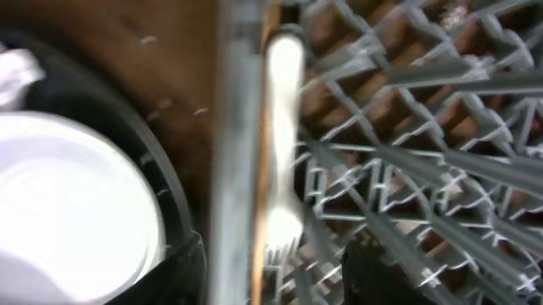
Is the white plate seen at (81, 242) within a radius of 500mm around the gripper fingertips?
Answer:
Yes
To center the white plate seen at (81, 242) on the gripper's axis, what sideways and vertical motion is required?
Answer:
Left 158mm and down 94mm
